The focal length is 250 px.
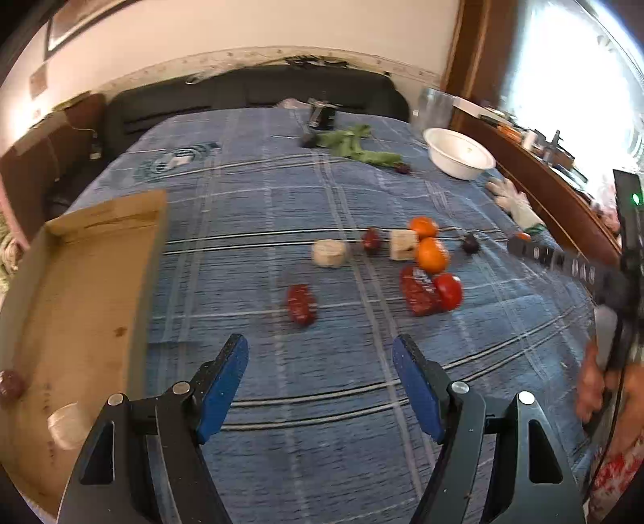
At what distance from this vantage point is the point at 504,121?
0.687 metres

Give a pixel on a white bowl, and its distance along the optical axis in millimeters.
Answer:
(459, 153), 414 millimeters

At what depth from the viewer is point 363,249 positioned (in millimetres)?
232

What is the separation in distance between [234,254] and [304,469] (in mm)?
176

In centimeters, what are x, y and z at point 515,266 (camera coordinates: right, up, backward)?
(25.1, 0.7, -24.7)

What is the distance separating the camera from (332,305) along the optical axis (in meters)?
0.187

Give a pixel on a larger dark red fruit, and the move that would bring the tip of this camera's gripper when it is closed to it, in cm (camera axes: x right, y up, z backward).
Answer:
[419, 290], offset (7.6, 2.0, -4.9)

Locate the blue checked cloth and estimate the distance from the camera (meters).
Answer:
(322, 403), 0.138 meters

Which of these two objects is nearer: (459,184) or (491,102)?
(459,184)

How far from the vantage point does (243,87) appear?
0.951 meters

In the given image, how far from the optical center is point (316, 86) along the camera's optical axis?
3.305 ft

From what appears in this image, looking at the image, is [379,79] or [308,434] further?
[379,79]

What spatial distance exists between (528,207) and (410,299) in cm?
36.3

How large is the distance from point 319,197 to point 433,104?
15.78 inches

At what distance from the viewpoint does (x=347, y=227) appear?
24.9cm

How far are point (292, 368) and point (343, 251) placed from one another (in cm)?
10.3

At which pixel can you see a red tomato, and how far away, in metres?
(449,290), 0.181 metres

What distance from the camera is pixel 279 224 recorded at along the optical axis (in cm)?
24.2

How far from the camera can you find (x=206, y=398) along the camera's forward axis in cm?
6.6

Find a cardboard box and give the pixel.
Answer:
(81, 306)

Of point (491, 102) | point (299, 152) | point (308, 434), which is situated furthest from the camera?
point (491, 102)

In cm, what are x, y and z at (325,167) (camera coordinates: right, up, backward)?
(0.6, 14.4, -32.3)

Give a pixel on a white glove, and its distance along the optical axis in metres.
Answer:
(515, 202), 0.327 metres
